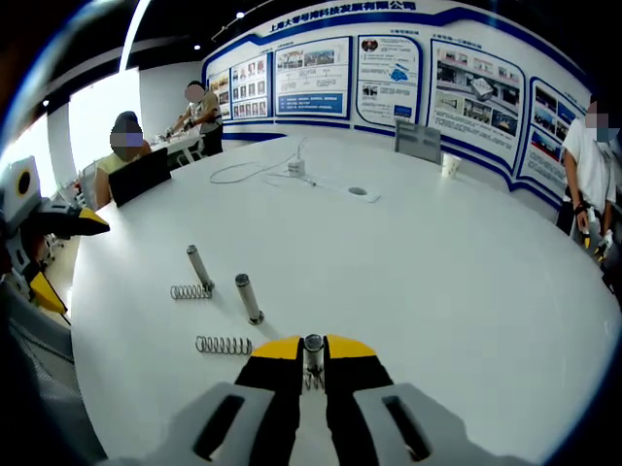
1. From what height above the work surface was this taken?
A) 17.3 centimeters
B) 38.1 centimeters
A) 17.3 centimeters
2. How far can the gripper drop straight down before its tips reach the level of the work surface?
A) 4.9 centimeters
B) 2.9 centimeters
A) 4.9 centimeters
